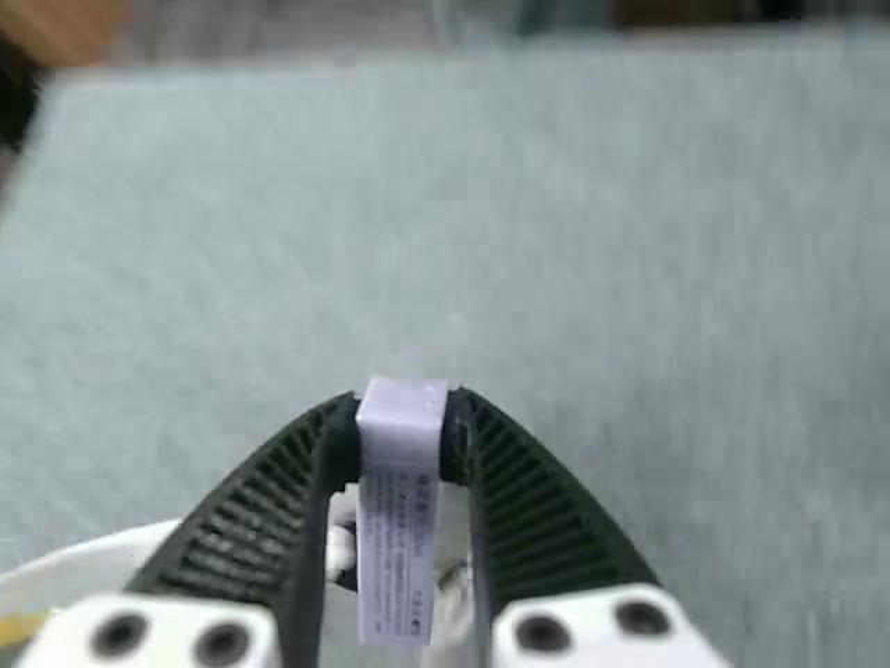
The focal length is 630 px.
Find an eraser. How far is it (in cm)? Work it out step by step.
Position in the image: (401, 529)
Endpoints: (358, 510), (436, 515)
Size in the image = √((436 − 358)² + (515 − 510)²) = 78 px
True size ≈ 1.7 cm
Depth = focal length × true size / size in the image = 630 × 1.7 / 78 = 13.7 cm
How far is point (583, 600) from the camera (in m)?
0.079
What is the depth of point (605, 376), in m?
0.352
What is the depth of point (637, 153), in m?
0.396
